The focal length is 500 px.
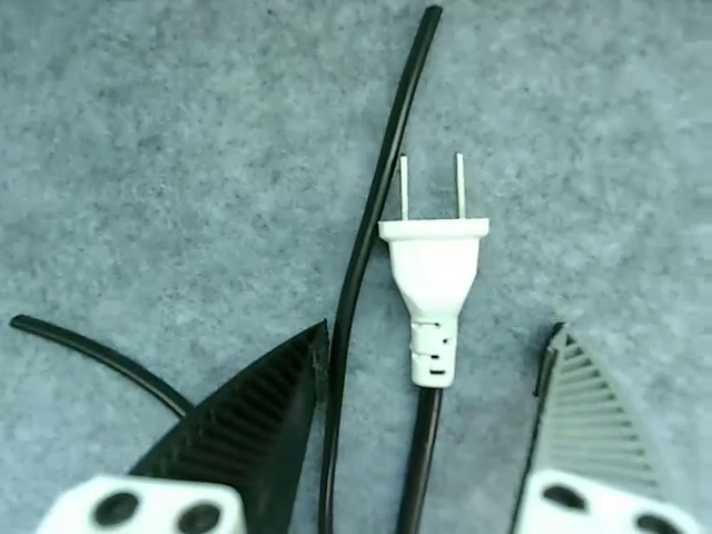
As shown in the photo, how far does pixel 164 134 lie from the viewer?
0.451 feet

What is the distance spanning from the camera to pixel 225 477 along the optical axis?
83mm

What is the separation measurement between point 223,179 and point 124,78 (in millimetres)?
39

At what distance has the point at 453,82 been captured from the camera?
0.13 m

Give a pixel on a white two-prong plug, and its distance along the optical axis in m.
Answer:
(433, 267), 0.119 m

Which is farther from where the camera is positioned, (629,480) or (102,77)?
(102,77)

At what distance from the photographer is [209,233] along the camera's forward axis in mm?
137

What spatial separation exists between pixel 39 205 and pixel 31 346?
0.04 metres

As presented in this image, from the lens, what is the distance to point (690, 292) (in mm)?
127

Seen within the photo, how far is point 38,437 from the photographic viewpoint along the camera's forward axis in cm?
14.4

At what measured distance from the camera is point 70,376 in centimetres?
14.2

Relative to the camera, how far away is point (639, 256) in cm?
12.8

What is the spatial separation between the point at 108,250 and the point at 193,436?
73 mm

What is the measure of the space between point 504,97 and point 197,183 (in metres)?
0.08

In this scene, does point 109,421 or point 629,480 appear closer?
point 629,480

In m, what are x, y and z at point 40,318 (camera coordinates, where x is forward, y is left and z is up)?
(0.142, 0.089, -0.015)

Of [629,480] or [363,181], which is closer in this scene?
[629,480]

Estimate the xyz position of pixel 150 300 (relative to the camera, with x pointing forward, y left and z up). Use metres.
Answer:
(0.139, 0.057, -0.009)
